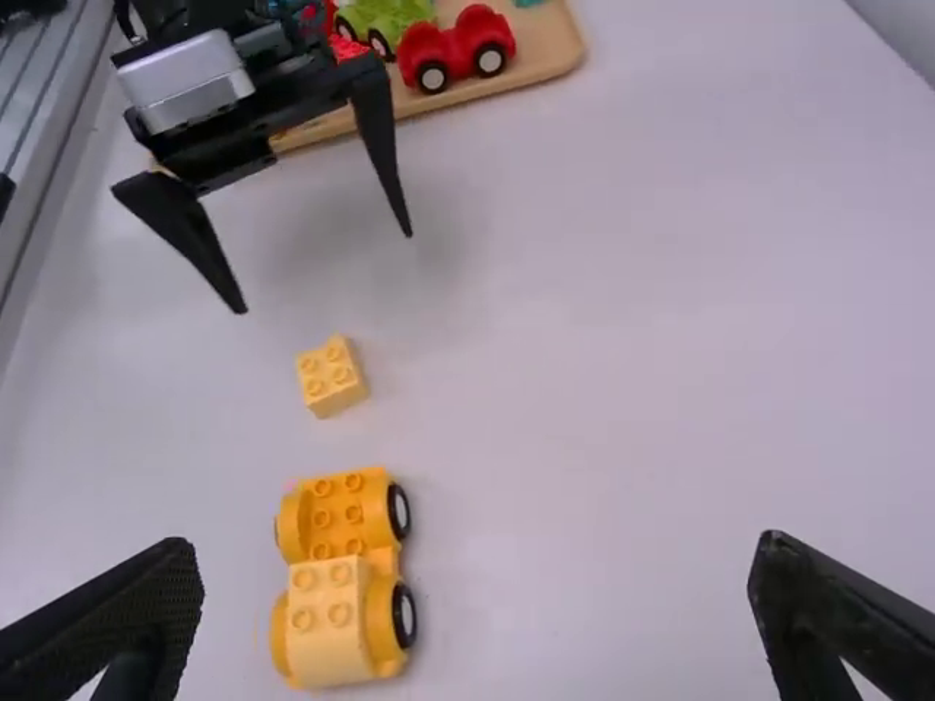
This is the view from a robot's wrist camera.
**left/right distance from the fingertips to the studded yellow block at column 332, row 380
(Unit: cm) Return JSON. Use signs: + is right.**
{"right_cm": -7.9}

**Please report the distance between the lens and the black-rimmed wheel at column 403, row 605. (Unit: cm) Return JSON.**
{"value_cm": 25.5}

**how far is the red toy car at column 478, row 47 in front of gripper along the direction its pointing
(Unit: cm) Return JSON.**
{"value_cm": 43.8}

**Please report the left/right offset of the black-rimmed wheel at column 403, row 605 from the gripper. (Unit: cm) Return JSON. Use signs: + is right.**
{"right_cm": -3.0}

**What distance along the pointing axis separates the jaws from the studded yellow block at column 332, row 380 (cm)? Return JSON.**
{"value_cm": 21.4}

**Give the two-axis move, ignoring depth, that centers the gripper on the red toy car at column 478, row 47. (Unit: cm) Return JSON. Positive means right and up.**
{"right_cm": 0.4, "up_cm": 9.6}

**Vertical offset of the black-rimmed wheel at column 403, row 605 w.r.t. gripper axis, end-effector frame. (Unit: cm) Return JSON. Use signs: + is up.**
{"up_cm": -13.8}

